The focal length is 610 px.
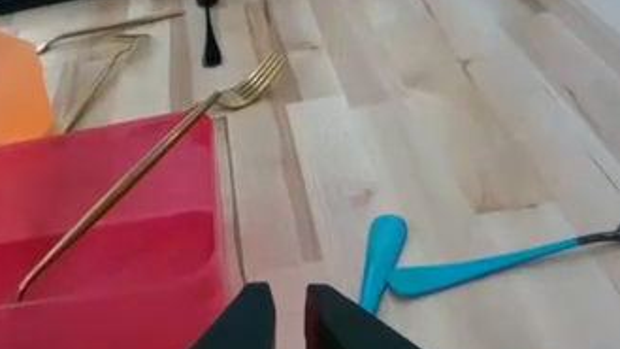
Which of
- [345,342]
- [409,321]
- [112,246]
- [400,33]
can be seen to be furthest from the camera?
[400,33]

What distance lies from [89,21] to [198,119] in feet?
1.11

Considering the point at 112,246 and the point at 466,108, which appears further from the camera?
the point at 466,108

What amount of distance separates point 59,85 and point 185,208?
223 mm

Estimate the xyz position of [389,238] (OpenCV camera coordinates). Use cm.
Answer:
(4.2, 3.5, 34.1)

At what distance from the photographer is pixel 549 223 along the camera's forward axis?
1.124ft

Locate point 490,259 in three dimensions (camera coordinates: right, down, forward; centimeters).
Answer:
(9.1, 4.4, 32.4)

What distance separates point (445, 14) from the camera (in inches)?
20.92

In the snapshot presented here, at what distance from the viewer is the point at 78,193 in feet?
1.17

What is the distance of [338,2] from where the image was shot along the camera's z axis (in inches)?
22.47

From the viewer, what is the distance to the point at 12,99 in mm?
426

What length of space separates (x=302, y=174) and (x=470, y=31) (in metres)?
0.21

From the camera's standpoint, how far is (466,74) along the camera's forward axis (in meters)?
0.46

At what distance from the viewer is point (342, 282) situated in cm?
32.3

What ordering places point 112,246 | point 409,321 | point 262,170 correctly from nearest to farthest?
point 409,321, point 112,246, point 262,170

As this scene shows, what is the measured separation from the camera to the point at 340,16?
1.798 feet

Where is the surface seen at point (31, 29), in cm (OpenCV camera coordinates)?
(-29.0, -15.1, 60.8)

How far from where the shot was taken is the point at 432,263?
1.077 ft

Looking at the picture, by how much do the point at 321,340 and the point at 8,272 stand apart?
1.052ft

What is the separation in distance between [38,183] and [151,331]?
0.14 metres

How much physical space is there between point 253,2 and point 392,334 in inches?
21.33

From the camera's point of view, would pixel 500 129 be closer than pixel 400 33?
Yes

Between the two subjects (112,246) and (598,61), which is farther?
(598,61)
